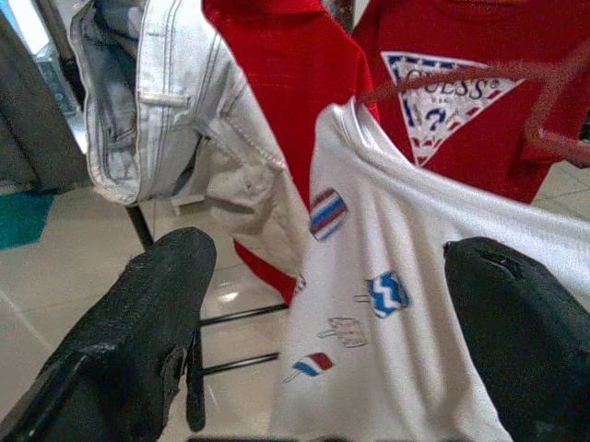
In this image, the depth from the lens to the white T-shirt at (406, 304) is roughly 275 millimetres.
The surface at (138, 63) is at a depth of 413 millimetres.
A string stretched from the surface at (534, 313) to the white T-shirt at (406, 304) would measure 216 millimetres.
